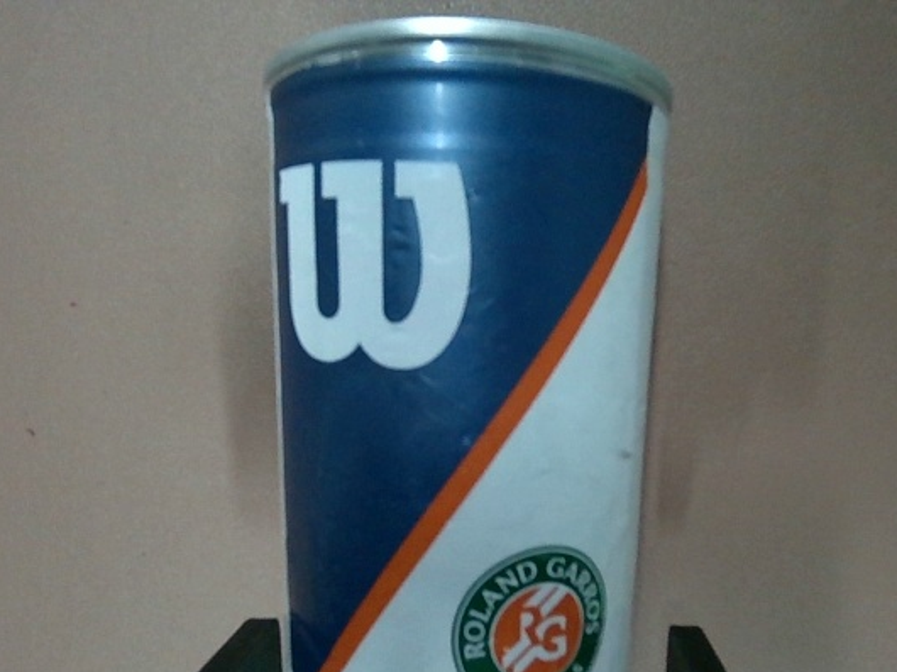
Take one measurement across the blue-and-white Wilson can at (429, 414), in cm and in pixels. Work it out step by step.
True size ≈ 6.2 cm
Opposite edges: (281, 414), (643, 414)
Size in the image = 643 - 281 = 362 px
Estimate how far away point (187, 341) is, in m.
0.170
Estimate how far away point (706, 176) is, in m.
0.163
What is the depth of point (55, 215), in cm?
16.5
